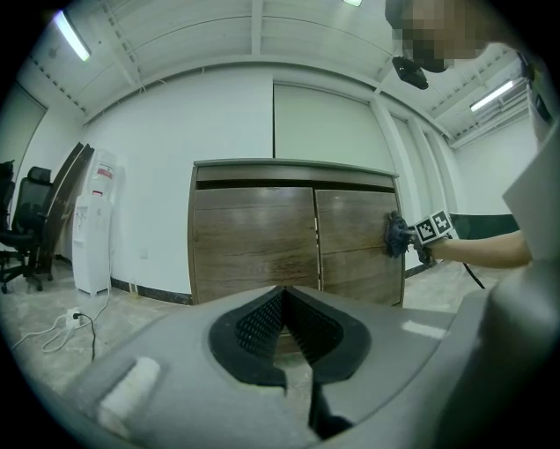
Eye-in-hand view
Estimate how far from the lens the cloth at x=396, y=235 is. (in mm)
376 millimetres.
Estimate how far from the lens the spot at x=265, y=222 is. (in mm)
370 millimetres.
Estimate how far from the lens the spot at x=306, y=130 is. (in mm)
1197 millimetres.
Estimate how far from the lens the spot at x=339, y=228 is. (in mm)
392 millimetres.
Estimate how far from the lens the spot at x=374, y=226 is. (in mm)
407 millimetres.
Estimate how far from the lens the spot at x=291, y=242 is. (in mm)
375 millimetres.
